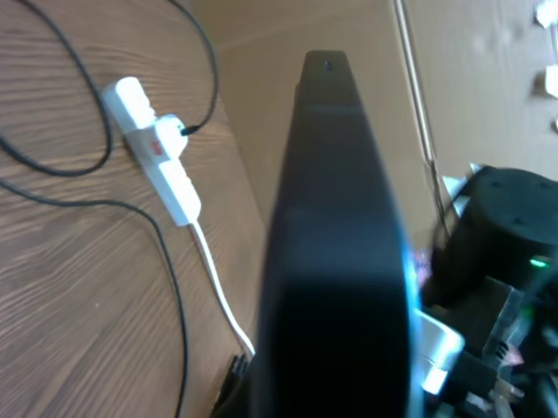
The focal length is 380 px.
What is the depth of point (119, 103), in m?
0.44
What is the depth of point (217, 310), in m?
0.60
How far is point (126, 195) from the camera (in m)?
0.44
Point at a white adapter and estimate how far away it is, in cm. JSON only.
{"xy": [155, 139], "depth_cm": 45.5}
